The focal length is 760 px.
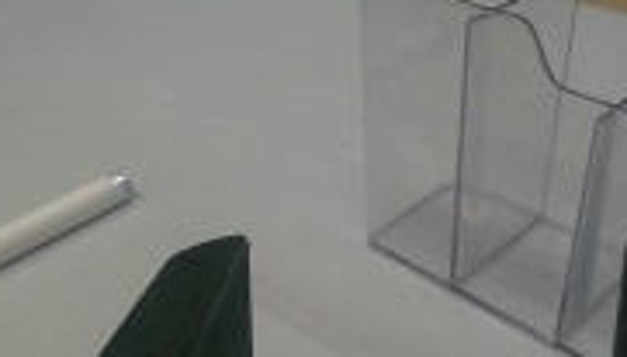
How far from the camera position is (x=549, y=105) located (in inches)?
7.63

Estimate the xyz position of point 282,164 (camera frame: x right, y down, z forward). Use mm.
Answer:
(-13, -5, 333)

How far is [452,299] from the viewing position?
0.25 metres

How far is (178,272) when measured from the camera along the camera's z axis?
8.9 cm

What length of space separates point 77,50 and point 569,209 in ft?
1.10

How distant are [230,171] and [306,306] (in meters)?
0.10

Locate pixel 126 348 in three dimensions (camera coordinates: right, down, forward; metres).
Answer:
(-0.018, 0.016, 0.072)

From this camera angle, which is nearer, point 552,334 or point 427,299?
point 552,334

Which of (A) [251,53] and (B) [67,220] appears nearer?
(B) [67,220]

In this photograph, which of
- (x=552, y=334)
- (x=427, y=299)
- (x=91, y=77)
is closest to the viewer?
(x=552, y=334)

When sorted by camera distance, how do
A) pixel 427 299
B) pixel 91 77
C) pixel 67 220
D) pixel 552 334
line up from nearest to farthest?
pixel 552 334, pixel 427 299, pixel 67 220, pixel 91 77

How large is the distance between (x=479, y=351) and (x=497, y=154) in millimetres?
63

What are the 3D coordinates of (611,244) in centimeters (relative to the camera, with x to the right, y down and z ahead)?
(8.0, 1.8, 19.7)

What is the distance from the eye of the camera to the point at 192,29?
0.47 meters

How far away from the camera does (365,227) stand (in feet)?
0.95

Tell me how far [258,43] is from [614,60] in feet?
0.83

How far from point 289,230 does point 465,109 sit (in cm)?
9.9

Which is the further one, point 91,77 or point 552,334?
point 91,77

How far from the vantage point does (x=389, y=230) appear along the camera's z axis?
0.27m

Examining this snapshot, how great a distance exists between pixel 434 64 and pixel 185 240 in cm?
12.0

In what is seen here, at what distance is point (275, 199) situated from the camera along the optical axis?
1.014 feet

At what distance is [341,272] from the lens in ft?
0.88

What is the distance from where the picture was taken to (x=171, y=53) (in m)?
0.44
